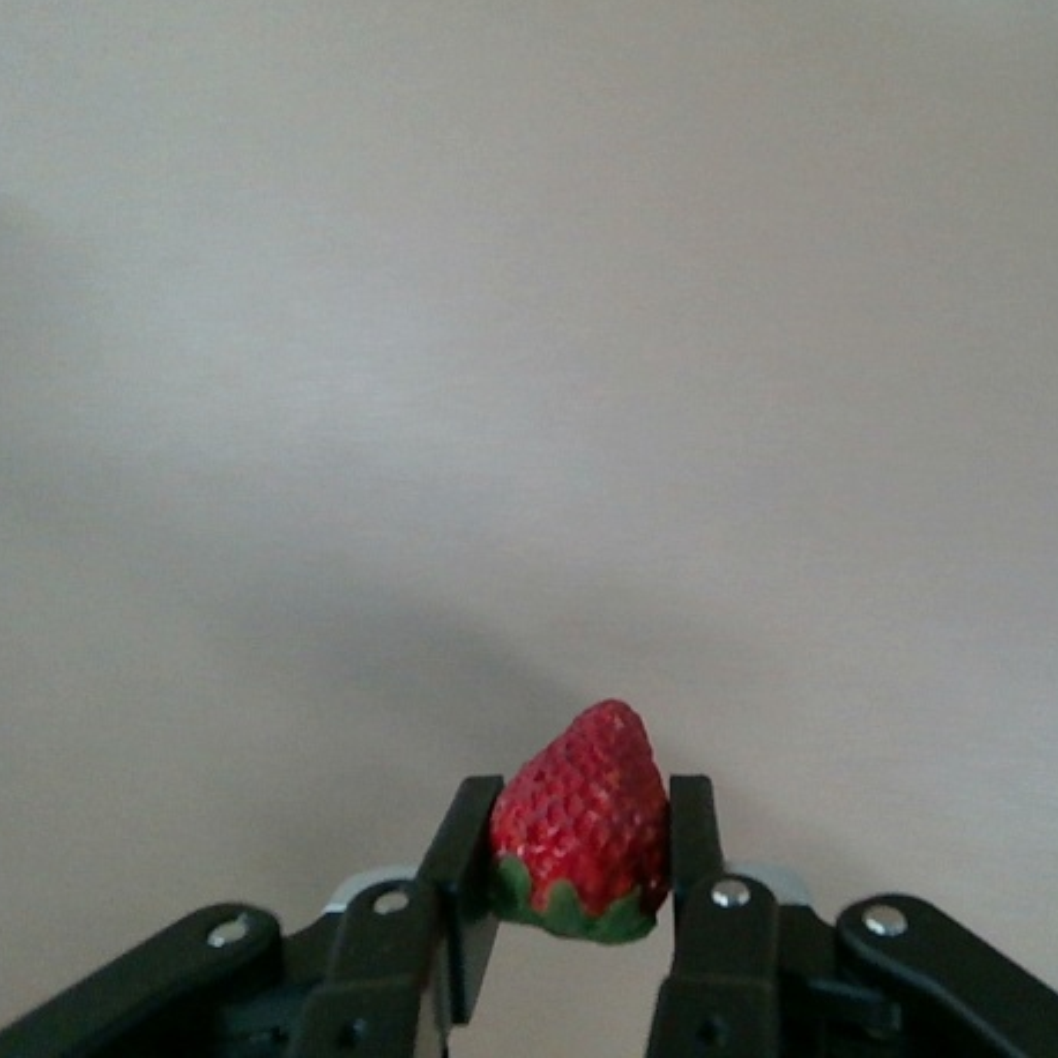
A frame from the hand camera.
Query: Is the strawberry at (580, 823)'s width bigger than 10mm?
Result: yes
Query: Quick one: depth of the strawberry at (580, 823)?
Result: The estimated depth of the strawberry at (580, 823) from the camera is 0.140m.
